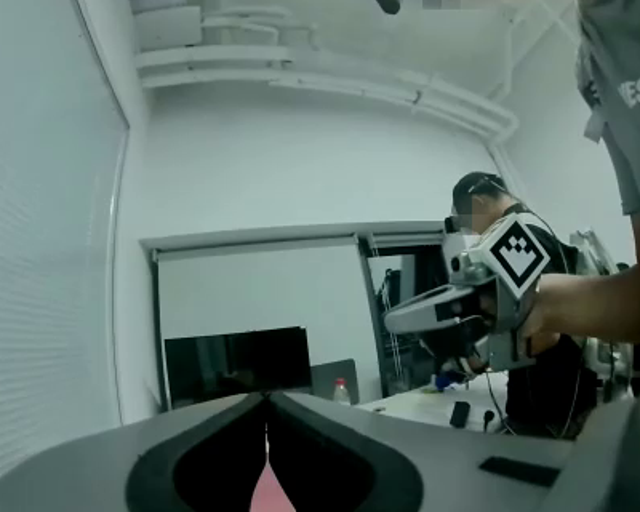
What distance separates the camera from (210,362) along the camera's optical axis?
0.840 meters

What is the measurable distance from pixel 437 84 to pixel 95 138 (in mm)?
2412

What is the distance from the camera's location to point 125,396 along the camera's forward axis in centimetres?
65.0

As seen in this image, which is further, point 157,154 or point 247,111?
point 247,111

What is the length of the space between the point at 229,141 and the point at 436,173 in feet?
5.480

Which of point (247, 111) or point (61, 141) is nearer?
point (61, 141)

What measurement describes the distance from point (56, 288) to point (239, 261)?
96.6cm

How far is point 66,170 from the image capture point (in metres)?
0.473

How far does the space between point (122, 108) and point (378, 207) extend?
1610 mm

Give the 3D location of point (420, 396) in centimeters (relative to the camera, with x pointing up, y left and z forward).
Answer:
(-68.3, -52.7, 109.4)

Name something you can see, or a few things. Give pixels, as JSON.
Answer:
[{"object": "pink mat", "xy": [271, 511]}]

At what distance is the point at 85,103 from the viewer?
54.9 cm

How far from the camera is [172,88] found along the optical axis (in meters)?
1.510

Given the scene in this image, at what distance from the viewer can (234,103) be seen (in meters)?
1.612

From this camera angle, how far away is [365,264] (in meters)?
1.642

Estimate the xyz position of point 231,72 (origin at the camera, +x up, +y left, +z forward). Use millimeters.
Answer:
(1206, 512, 1297)

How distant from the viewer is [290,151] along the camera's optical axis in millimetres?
1577
